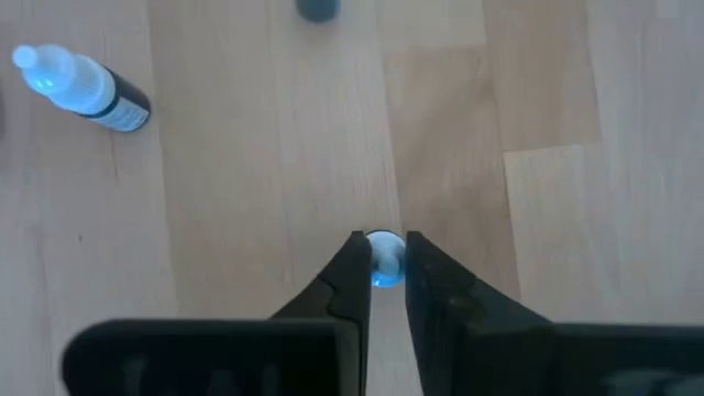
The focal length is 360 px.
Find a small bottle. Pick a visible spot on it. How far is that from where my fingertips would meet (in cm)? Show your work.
Where the fingertips would meet: pixel (386, 258), depth ~ 10.9 cm
Small bottle: pixel (81, 86), depth ~ 10.6 cm
Forward = object depth - fingertip depth = 10.6 - 10.9 = -0.3 cm
Right of the fingertips ~ -9.2 cm
Down from the fingertips ~ -5.2 cm
Straight-line distance = sqrt(forward**2 + right**2 + down**2) = sqrt((-0.3)**2 + (-9.2)**2 + (-5.2)**2) = 10.6 cm
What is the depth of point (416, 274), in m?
0.09
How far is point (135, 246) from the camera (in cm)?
14.0
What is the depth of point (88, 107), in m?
0.11
